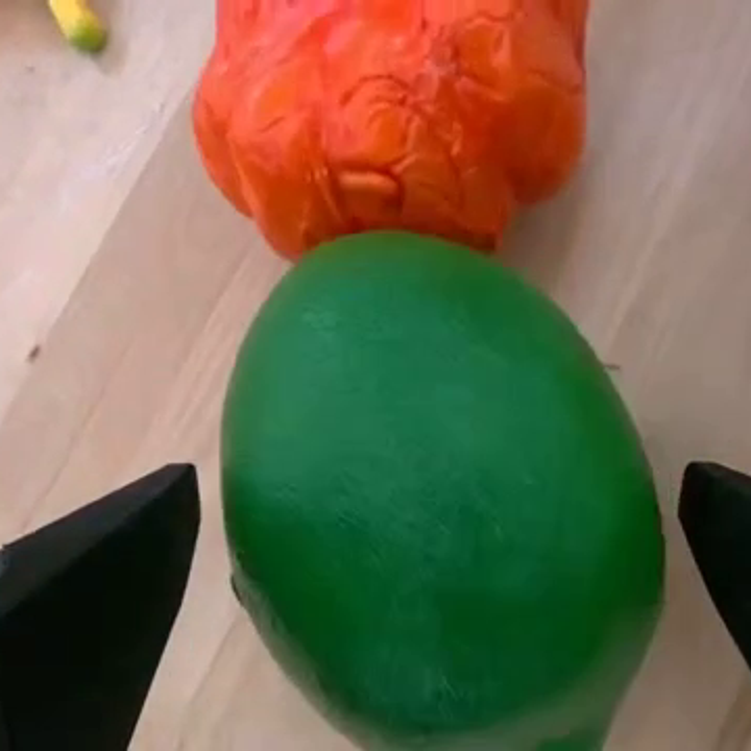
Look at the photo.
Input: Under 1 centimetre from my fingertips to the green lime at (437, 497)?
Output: no
